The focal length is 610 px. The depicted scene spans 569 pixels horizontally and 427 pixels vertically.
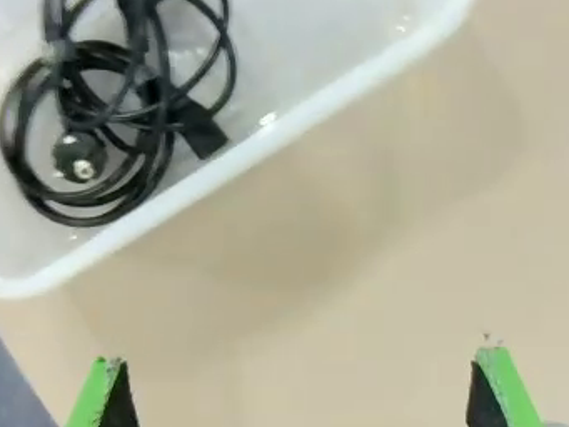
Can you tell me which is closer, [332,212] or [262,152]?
[262,152]

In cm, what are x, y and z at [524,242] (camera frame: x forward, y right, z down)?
(39.4, 16.5, 2.0)

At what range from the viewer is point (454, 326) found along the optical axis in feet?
1.315

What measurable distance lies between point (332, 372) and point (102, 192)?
19.8cm

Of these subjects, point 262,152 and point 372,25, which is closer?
point 262,152

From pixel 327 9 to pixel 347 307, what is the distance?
0.670ft

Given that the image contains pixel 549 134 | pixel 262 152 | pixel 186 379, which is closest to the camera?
pixel 262 152

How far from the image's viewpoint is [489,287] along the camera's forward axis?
398 millimetres

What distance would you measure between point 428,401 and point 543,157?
18.8cm

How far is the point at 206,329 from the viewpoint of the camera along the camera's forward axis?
0.419 m

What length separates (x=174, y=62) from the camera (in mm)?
405

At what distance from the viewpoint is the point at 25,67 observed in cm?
37.6

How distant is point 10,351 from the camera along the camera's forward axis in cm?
43.8

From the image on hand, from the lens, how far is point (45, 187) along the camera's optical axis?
0.401 m

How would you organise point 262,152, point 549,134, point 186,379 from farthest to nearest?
point 186,379 > point 549,134 > point 262,152

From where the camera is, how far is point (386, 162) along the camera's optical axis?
403 millimetres

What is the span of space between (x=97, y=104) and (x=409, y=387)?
285 mm

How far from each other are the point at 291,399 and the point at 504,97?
10.18 inches

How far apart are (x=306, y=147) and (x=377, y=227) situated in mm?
73

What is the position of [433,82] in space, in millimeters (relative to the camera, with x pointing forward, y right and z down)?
(399, 101, -90)

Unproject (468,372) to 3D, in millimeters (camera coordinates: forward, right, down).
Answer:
(400, 128, 112)

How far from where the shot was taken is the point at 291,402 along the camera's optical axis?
414mm

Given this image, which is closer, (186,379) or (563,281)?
(563,281)
